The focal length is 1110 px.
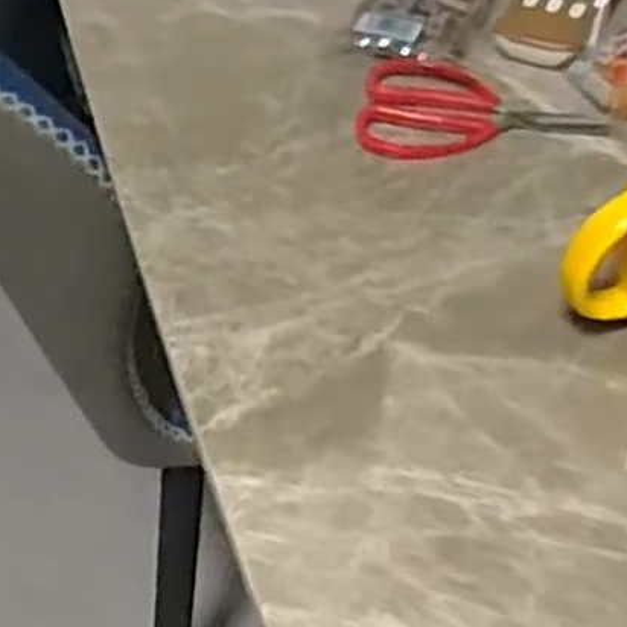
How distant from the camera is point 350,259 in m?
0.510

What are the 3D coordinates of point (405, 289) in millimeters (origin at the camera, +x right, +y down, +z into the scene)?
(40, -10, 495)

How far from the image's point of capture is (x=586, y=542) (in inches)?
15.98

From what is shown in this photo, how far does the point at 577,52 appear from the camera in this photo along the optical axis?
0.608 metres

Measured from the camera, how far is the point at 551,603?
1.272ft

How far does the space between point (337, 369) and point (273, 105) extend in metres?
0.192

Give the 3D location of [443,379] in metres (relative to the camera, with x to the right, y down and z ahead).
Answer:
(0.053, 0.027, 0.460)

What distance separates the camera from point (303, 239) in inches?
20.49

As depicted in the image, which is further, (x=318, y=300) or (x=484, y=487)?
(x=318, y=300)

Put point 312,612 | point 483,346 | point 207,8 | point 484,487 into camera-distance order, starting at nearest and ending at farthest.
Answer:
point 312,612, point 484,487, point 483,346, point 207,8

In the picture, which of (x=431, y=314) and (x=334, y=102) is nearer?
(x=431, y=314)

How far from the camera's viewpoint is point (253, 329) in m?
0.480

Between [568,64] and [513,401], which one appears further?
[568,64]

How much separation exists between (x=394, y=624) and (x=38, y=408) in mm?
918

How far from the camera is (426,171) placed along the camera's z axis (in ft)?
1.825

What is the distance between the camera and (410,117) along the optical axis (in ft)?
1.906

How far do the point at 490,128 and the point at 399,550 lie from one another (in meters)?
0.256

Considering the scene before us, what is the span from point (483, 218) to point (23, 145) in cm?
23.6

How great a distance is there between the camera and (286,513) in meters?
0.412

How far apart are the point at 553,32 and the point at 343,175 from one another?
153mm

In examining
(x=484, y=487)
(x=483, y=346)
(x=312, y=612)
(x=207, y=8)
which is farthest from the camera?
(x=207, y=8)

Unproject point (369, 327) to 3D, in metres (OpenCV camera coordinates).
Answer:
(0.023, 0.006, 0.479)

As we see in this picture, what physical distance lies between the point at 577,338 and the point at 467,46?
0.205 meters
